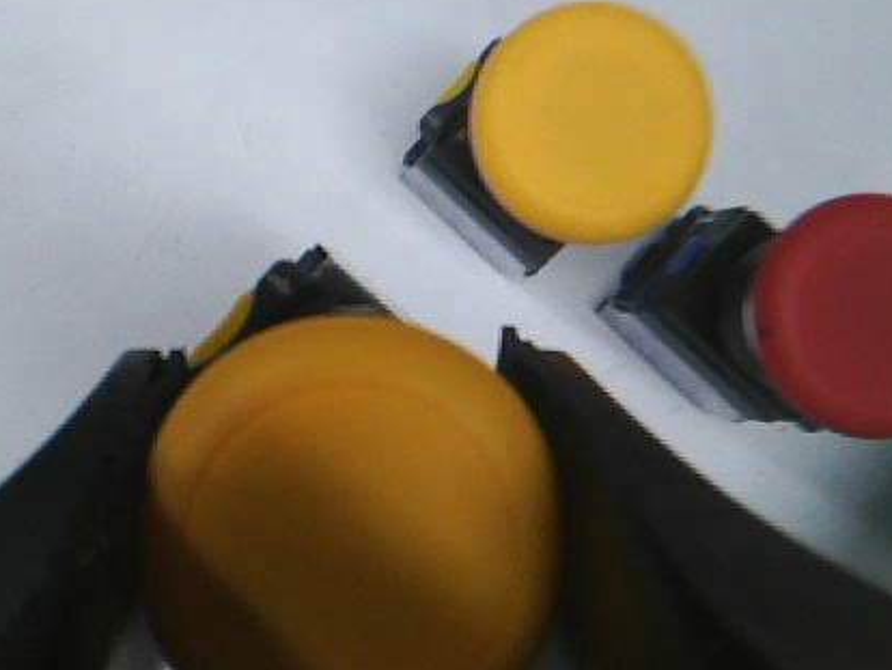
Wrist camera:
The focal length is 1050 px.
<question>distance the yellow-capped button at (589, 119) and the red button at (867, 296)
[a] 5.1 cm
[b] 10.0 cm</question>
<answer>[a]</answer>
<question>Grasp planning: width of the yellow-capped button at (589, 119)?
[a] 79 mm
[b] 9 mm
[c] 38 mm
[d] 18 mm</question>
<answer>[c]</answer>
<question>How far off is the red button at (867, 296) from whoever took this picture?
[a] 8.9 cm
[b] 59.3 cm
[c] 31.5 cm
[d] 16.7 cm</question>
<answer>[d]</answer>
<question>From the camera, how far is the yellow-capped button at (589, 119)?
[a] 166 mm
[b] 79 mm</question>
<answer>[a]</answer>
